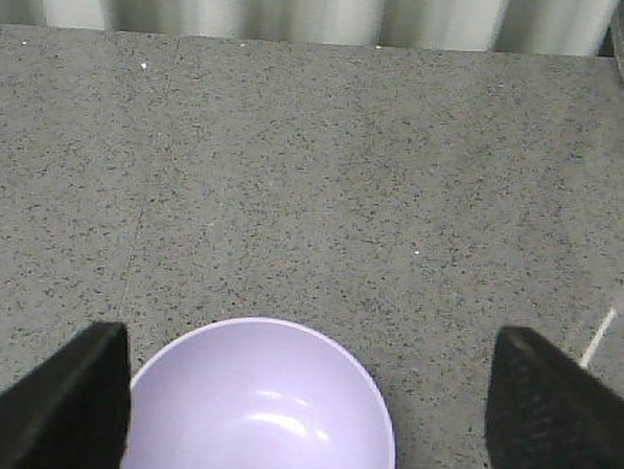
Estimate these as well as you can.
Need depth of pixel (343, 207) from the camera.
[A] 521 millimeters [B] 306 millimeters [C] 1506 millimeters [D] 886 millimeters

[A] 521 millimeters

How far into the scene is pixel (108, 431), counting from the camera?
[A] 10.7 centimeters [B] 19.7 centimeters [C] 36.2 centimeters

[A] 10.7 centimeters

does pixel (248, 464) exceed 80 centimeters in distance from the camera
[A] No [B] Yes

[A] No

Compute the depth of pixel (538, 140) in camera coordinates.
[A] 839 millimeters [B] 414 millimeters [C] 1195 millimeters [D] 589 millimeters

[D] 589 millimeters

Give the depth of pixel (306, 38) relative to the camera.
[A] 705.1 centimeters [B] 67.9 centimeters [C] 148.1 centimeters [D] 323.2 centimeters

[B] 67.9 centimeters

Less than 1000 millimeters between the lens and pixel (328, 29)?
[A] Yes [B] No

[A] Yes

